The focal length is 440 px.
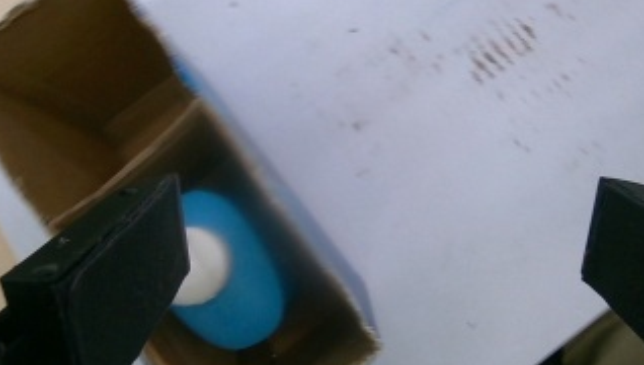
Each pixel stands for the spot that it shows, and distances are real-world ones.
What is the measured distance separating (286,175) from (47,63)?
0.625ft

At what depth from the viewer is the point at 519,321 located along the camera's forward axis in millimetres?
378

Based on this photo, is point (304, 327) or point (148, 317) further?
point (304, 327)

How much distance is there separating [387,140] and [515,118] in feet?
0.384

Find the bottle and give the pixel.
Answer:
[233,270]

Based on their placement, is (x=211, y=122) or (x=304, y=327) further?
(x=304, y=327)

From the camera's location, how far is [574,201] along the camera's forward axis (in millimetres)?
381

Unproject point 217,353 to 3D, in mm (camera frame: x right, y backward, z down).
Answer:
(-66, -289, 109)

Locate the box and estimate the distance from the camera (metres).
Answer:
[63, 110], 0.328 metres

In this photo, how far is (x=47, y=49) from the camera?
27.3 cm

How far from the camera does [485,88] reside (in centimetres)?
38.6

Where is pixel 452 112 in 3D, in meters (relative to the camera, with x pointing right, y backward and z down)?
(0.117, -0.386, -0.062)

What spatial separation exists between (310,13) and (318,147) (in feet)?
0.401

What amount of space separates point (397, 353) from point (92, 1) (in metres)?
0.345

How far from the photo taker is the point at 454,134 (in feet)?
1.263

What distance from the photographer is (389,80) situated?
38.8 centimetres

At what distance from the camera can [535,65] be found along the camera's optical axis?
386 millimetres

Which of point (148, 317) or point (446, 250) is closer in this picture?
point (148, 317)

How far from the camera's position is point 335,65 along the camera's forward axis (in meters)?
0.390
